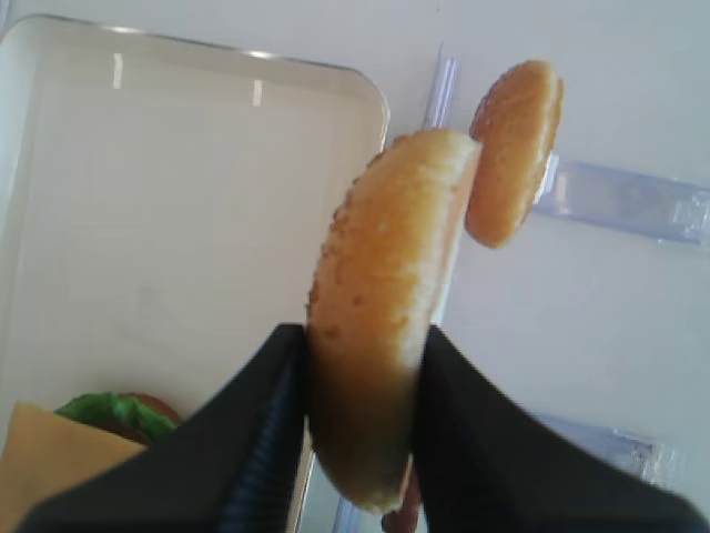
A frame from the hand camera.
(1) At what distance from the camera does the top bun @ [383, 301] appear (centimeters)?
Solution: 9.5 cm
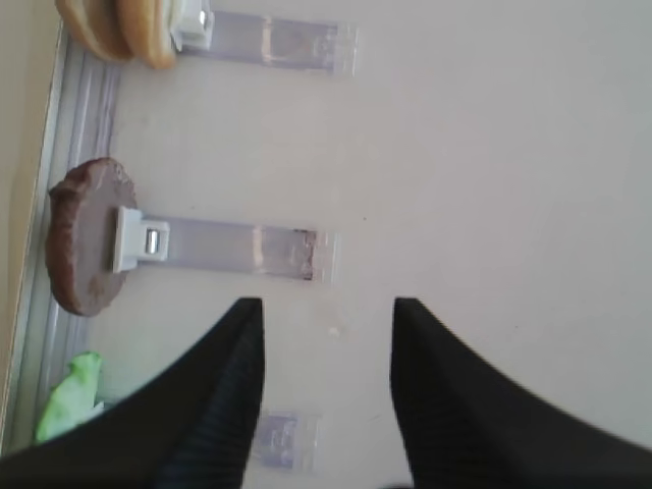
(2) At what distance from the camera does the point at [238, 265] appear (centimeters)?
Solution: 34.7 cm
